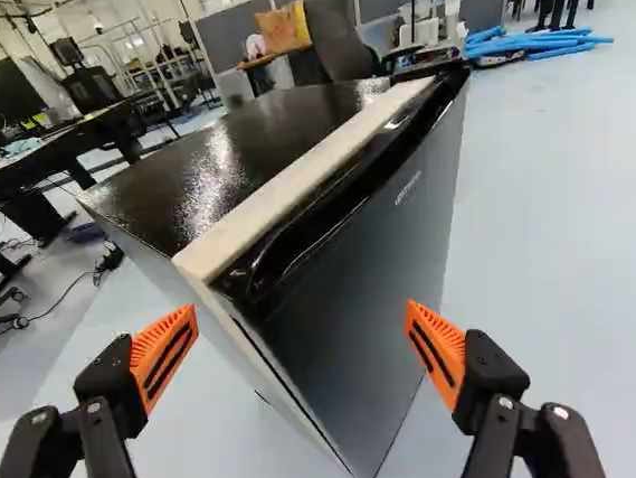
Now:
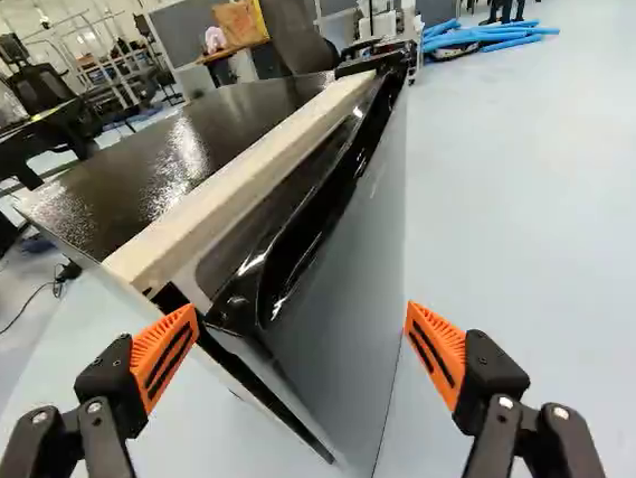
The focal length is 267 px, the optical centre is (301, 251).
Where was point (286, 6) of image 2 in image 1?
[330, 13]
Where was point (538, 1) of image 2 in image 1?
[590, 9]
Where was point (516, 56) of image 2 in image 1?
[566, 65]
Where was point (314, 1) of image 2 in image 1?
[355, 8]
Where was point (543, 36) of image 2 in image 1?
[596, 45]
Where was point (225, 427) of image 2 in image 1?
[247, 427]
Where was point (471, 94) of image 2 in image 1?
[516, 103]
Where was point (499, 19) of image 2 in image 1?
[547, 27]
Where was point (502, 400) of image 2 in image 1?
on the gripper
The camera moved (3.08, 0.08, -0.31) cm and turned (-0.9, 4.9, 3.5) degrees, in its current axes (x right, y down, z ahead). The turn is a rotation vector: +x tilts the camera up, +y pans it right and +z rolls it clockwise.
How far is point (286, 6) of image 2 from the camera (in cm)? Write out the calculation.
Same point in image 1: (330, 13)
Lens distortion: small
Without the rotation = (330, 13) rotated by (0.9, -4.9, -3.5) degrees = (292, 6)
Parallax in x = 292 − 286 = 6 px, too small to triangulate
Depth ≈ 131.6 cm
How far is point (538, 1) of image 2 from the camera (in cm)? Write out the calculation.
Same point in image 1: (590, 9)
Lens distortion: too large to triangulate
Depth ≈ 432.9 cm
